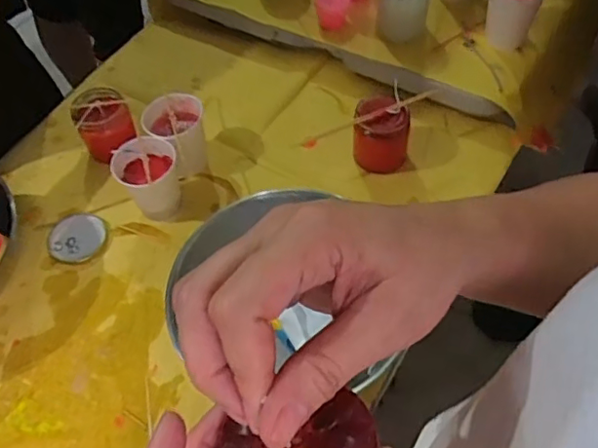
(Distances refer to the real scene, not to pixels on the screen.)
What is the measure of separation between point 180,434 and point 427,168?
584mm

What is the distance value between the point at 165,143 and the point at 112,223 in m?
0.123

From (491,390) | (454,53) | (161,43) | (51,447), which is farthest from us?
(161,43)

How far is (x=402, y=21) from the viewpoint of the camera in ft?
2.563

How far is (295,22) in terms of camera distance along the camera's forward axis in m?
0.838

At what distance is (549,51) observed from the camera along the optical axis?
82.3cm

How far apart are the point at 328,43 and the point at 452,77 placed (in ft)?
0.588

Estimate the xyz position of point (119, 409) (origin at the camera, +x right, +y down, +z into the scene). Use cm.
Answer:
(-18.1, 18.7, 59.8)

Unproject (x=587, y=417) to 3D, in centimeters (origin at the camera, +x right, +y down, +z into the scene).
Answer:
(10.0, 6.7, 20.5)

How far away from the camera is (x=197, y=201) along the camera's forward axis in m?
0.740

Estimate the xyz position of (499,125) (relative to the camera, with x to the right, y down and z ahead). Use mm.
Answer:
(268, -132, 791)

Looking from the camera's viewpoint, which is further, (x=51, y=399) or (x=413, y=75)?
(x=413, y=75)

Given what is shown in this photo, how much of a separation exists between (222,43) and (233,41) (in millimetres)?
20

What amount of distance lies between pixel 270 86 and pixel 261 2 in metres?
0.128

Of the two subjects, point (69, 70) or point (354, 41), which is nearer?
point (354, 41)

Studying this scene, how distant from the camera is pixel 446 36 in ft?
2.648

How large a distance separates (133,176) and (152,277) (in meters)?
0.124

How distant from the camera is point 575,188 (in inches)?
13.03

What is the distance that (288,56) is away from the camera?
0.892 metres

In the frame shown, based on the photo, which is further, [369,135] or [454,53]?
[454,53]

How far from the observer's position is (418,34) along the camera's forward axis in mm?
791

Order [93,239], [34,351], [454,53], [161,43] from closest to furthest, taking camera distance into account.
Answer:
[34,351]
[93,239]
[454,53]
[161,43]

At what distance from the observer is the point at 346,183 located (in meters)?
0.762
